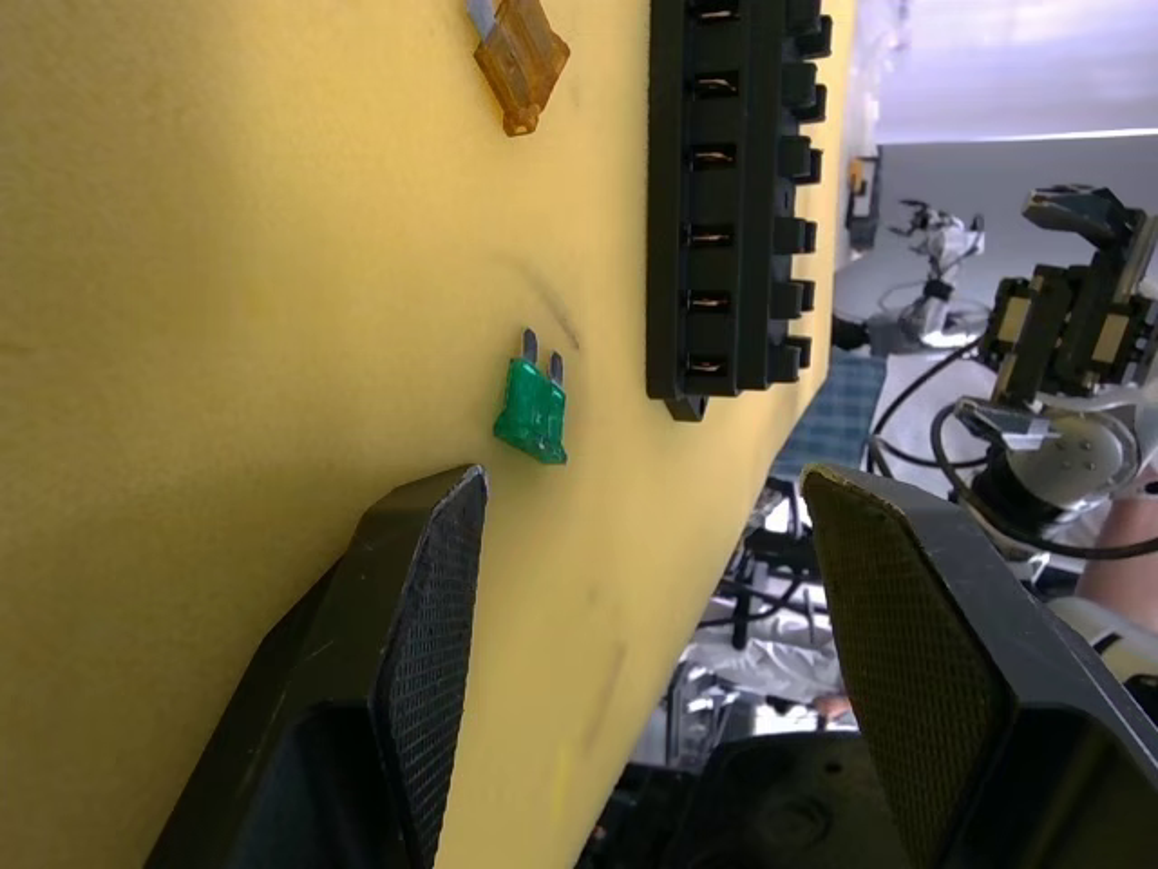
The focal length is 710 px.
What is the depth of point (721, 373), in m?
0.174
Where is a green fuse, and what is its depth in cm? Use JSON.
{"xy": [534, 408], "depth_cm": 11.8}
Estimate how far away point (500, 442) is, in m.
0.113
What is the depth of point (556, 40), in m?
0.112
